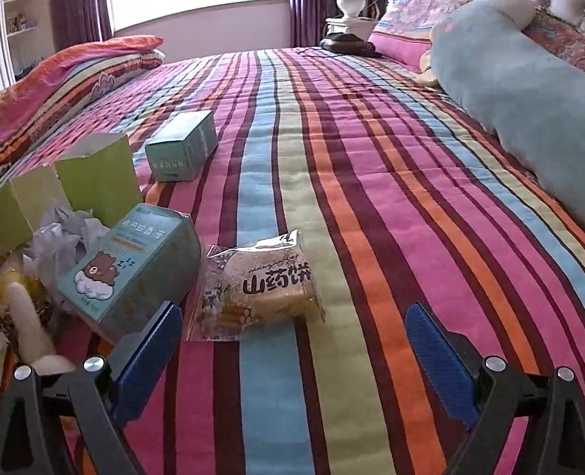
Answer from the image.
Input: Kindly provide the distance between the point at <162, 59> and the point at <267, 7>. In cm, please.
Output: 143.5 centimetres.
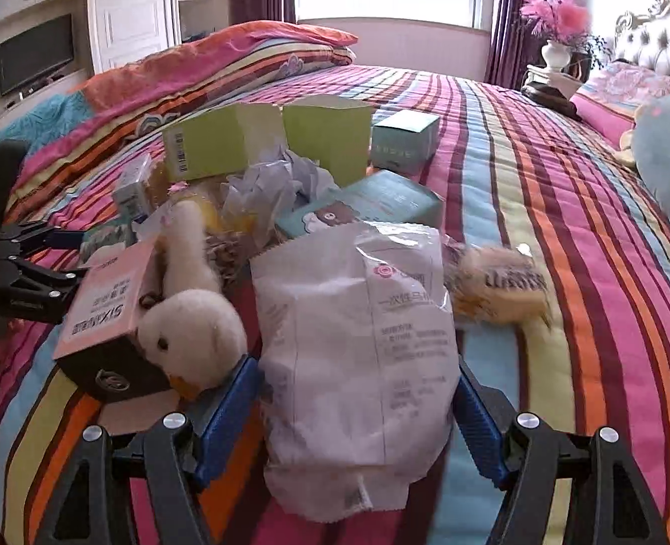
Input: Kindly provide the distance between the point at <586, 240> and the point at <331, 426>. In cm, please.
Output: 28.5 centimetres.
